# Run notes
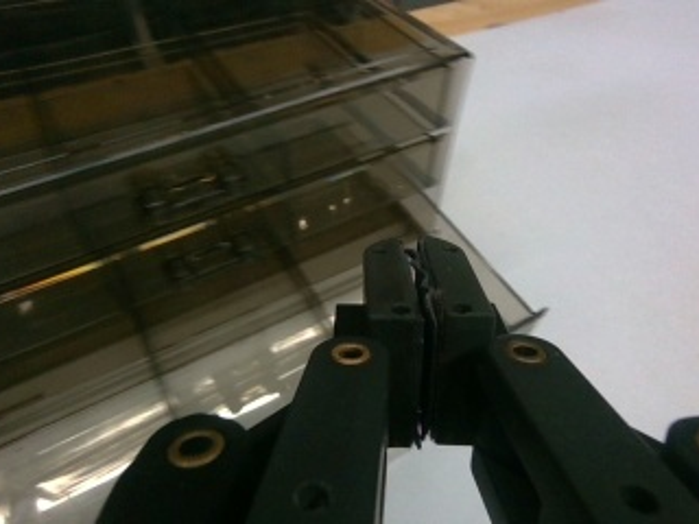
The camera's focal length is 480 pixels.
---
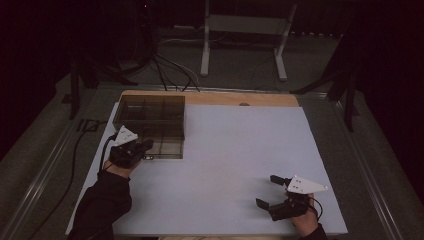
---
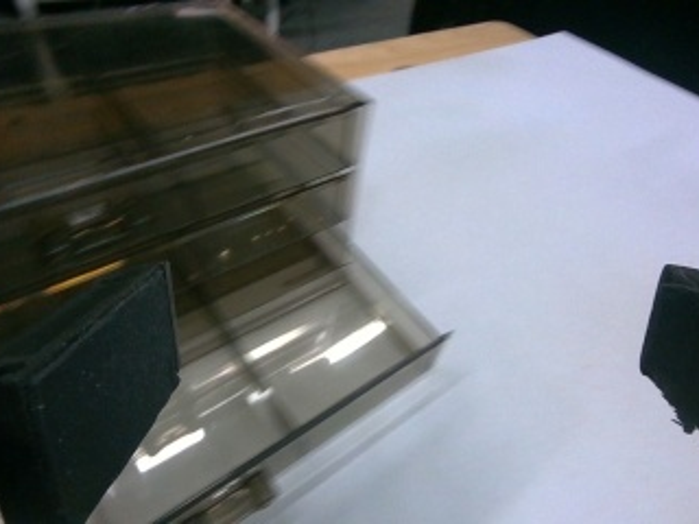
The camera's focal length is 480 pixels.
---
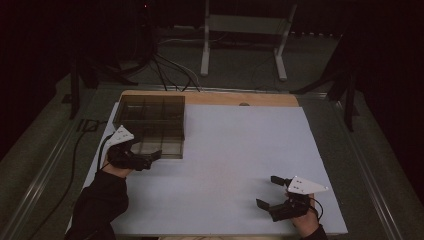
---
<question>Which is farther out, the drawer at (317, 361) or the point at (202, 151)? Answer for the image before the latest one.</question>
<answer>the drawer at (317, 361)</answer>
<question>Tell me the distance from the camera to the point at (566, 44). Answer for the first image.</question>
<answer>16.2 inches</answer>
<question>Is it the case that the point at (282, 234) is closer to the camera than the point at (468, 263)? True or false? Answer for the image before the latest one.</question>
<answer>true</answer>
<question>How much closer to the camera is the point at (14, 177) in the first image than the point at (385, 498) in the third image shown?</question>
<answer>2.2 inches</answer>
